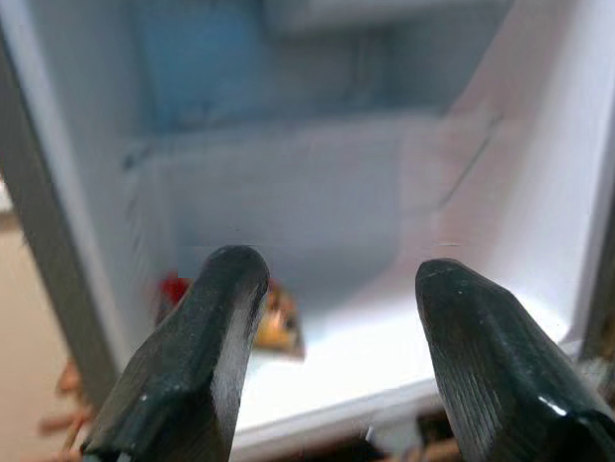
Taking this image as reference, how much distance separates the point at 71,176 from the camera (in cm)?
21.9

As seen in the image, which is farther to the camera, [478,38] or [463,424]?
[478,38]

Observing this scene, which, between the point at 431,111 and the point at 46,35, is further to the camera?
the point at 431,111

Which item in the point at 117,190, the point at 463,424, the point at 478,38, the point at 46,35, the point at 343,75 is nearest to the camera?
the point at 463,424

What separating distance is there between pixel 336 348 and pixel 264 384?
7.8 centimetres

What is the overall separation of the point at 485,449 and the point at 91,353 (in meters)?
0.25

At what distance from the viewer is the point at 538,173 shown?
360 mm

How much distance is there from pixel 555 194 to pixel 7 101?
39.3 centimetres

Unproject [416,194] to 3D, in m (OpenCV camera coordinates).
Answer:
(0.137, -0.046, 0.504)

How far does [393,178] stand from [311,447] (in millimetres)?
305

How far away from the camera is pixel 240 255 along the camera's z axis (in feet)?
0.31

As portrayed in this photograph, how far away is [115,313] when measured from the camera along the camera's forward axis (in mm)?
252

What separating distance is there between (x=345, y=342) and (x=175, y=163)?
24.6cm

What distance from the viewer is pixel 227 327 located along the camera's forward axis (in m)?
0.07

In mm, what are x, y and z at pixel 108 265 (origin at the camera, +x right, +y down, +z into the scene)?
(-124, 21, 249)

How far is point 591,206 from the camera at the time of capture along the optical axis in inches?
12.57

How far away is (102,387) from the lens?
10.34 inches

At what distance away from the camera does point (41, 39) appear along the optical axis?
0.21m

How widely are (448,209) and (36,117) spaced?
0.44m

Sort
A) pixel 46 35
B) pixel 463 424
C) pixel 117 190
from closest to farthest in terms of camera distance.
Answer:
1. pixel 463 424
2. pixel 46 35
3. pixel 117 190

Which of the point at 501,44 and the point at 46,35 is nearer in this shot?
the point at 46,35

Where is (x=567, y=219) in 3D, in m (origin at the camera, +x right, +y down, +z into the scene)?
(0.222, -0.010, 0.343)

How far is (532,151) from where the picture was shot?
361 millimetres
